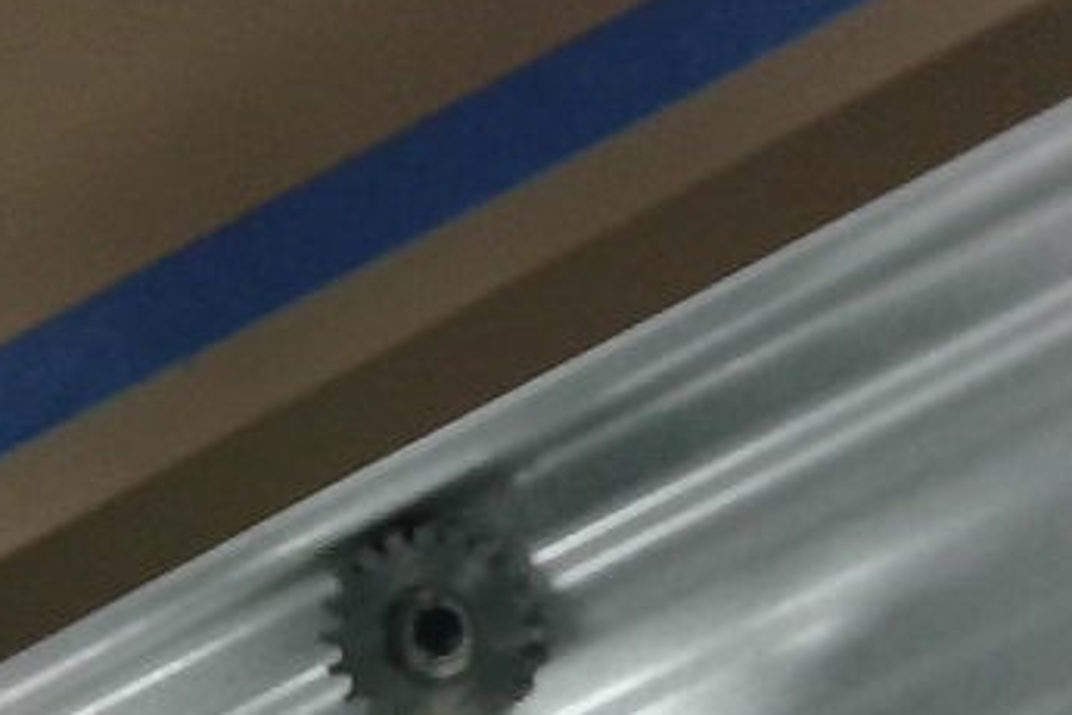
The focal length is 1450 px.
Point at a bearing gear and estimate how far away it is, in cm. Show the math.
Pixel: (436, 623)
Edge pixels: (336, 647), (538, 613)
Size in pixels = √((538 − 336)² + (647 − 613)²) = 205 px
Real size ≈ 2.1 cm
Distance from the camera = focal length × real size / size in pixels = 1450 × 2.1 / 205 = 14.9 cm
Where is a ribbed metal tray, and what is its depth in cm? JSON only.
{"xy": [1030, 564], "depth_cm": 15.1}
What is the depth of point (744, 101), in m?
0.145
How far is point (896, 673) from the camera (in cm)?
15.3
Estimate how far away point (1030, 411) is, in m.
0.147
